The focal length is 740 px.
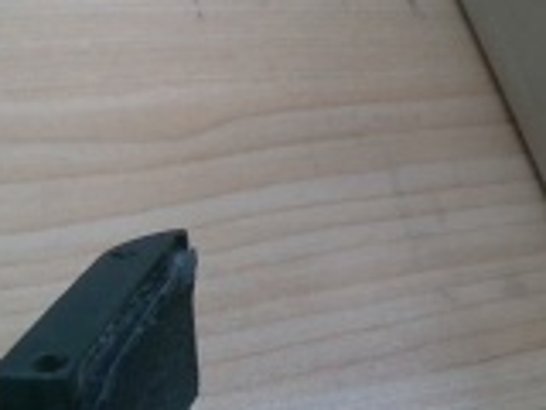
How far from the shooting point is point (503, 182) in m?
0.18

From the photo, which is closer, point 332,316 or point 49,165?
point 332,316

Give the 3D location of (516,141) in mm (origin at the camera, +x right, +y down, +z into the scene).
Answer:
(65, -17, 192)

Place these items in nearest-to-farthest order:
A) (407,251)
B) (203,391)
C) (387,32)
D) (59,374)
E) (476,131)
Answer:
1. (59,374)
2. (203,391)
3. (407,251)
4. (476,131)
5. (387,32)

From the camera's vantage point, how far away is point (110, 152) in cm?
18.5

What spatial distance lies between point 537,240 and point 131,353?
0.12 meters

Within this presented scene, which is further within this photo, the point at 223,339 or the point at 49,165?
the point at 49,165

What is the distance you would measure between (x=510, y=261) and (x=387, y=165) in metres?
0.04

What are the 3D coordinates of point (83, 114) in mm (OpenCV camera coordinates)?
(-46, -22, 192)

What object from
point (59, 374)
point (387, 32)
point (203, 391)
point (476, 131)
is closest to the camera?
point (59, 374)

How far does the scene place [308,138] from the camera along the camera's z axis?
0.19 m

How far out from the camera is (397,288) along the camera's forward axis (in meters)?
0.16

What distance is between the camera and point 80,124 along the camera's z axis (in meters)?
0.19

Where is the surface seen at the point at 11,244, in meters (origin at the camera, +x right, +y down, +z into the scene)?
(-0.056, 0.009, 0.168)

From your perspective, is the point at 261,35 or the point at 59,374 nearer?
the point at 59,374

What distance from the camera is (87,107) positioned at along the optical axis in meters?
0.19

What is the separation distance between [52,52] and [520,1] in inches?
4.78

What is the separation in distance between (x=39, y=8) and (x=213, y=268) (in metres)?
0.10

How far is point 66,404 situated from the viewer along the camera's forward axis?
0.07 metres

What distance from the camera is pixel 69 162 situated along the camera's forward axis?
18.2cm

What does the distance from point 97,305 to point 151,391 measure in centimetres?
1.2

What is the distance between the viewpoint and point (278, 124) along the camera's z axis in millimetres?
192

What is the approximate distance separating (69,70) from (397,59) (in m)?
0.09
